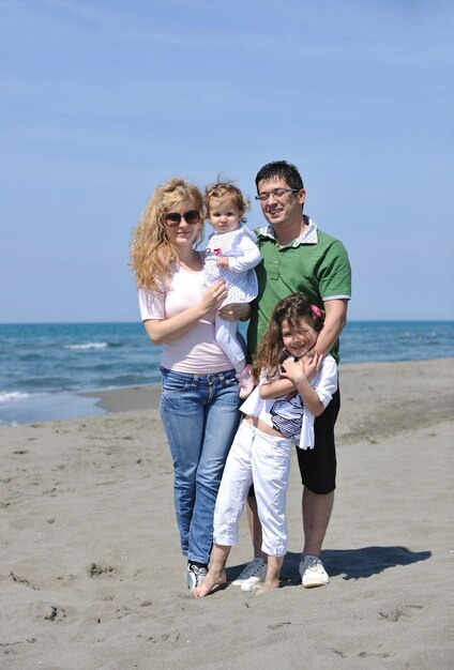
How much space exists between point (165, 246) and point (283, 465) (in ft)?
4.31

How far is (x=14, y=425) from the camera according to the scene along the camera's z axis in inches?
485

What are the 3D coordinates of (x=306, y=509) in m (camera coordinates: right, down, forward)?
(0.44, 0.96, 4.44)

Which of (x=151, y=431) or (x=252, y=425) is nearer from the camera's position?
(x=252, y=425)

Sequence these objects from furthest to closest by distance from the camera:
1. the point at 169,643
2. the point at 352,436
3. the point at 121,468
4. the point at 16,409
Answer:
the point at 16,409 → the point at 352,436 → the point at 121,468 → the point at 169,643

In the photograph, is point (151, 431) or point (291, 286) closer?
point (291, 286)

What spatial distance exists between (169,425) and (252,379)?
0.55 metres

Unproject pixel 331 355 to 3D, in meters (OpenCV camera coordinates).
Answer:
(0.55, 0.11, 4.25)

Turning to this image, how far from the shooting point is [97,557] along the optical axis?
530 cm

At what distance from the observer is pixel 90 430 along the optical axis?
11.3 m

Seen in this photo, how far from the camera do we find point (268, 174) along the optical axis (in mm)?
4262

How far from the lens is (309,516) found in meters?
4.42

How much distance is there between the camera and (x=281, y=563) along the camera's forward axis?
430 cm

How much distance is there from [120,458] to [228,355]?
5294 millimetres

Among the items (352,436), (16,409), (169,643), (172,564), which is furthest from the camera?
(16,409)

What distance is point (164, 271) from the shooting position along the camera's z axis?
4281mm

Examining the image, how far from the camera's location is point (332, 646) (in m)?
3.25

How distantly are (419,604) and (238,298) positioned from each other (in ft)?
5.67

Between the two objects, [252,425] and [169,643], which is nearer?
[169,643]

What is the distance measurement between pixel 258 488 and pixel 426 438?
6127 millimetres

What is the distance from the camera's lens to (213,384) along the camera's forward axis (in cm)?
434

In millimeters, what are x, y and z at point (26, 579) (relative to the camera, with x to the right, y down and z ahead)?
(-1200, 1463, 4828)

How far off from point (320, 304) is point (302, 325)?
273 mm
